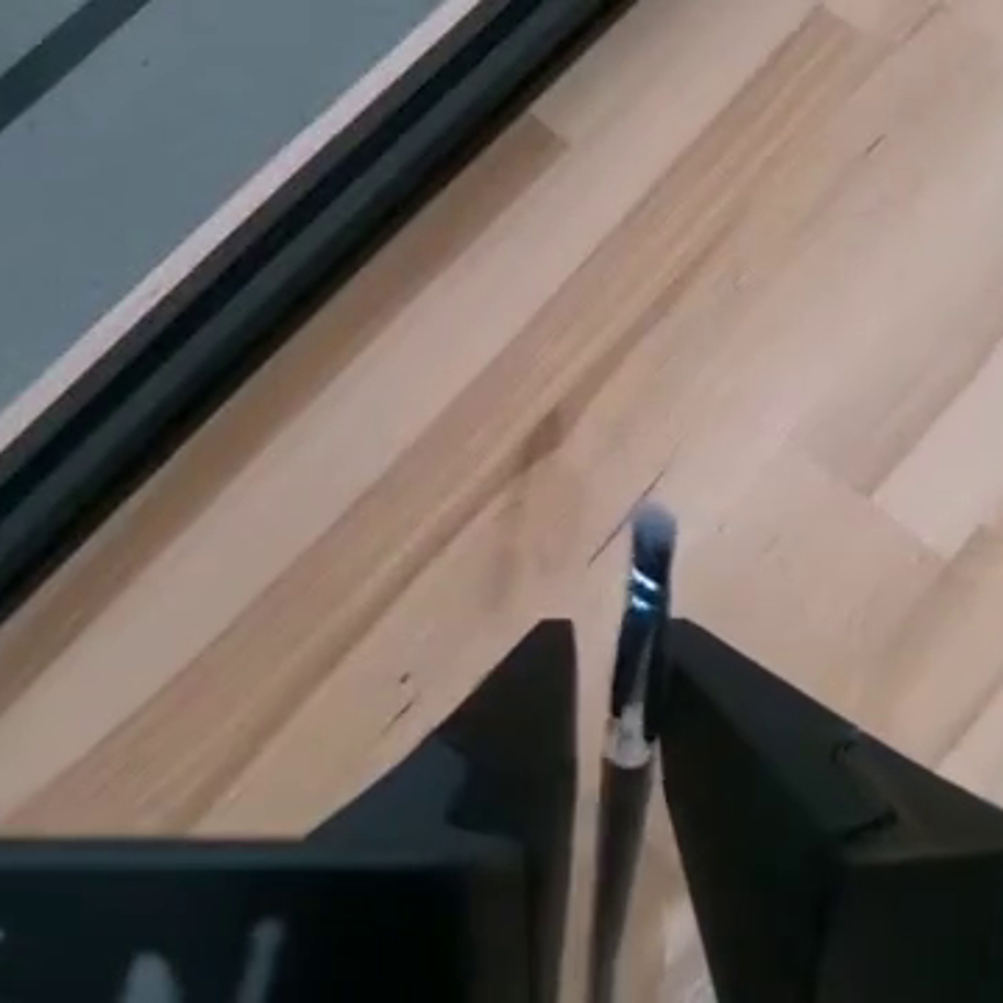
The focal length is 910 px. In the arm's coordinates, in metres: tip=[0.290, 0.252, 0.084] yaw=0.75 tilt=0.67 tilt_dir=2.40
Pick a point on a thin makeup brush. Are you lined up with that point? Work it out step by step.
Thin makeup brush: pixel (617, 845)
Spot straight below the gripper: (615, 729)
Gap right in the image ≈ 0.000 m
Gap up in the image ≈ -0.025 m
Image right, in the arm's axes = (cos(yaw), sin(yaw)) = (cos(0.75), sin(0.75)) = (0.732, 0.682)
Image up, in the arm's axes = (-sin(yaw), cos(yaw)) = (-0.682, 0.732)
Move = gap right × image right + gap up × image up = 0.000 × (0.732, 0.682) + (-0.025) × (-0.682, 0.732) = (0.017, -0.018) m
Goal = tip + move = (0.290, 0.252) + (0.017, -0.018) = (0.307, 0.234) m
Distance to move = √(0.017² + (-0.018)²) = 0.025 m
Lined up (within 0.02 m)? 0.025 ≥ 0.02, so no
